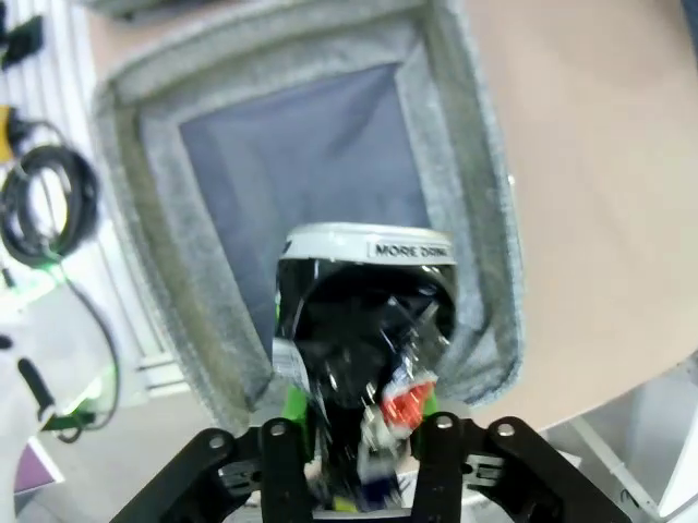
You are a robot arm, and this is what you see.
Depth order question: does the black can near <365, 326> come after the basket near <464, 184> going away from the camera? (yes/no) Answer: No
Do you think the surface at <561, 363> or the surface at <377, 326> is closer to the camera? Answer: The surface at <377, 326>
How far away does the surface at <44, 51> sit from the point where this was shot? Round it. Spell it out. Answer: Thirteen inches
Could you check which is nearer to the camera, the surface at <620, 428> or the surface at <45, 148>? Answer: The surface at <45, 148>
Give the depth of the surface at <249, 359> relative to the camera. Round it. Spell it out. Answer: Twelve inches
